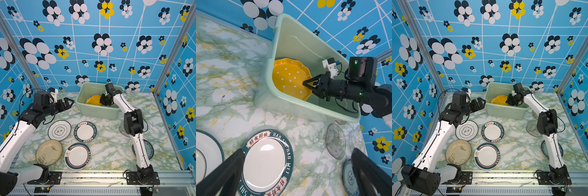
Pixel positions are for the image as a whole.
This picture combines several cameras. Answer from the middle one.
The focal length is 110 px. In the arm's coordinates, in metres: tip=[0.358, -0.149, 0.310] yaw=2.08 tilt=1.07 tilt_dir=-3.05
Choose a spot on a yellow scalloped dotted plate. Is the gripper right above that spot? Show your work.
Yellow scalloped dotted plate: pixel (289, 78)
Spot straight below the gripper: (233, 151)
Error right in the picture ≈ 0.127 m
Error up in the picture ≈ 0.238 m
Picture right, in the arm's axes = (cos(yaw), sin(yaw)) = (cos(2.08), sin(2.08)) = (-0.487, 0.873)
Picture up, in the arm's axes = (-sin(yaw), cos(yaw)) = (-0.873, -0.487)
Move = error right × picture right + error up × picture up = 0.127 × (-0.487, 0.873) + 0.238 × (-0.873, -0.487) = (-0.270, -0.005) m
New position = tip + move = (0.358, -0.149) + (-0.270, -0.005) = (0.088, -0.154) m
Distance to move = √((-0.270)² + (-0.005)²) = 0.270 m
Lined up (within 0.02 m)? 0.270 ≥ 0.02, so no
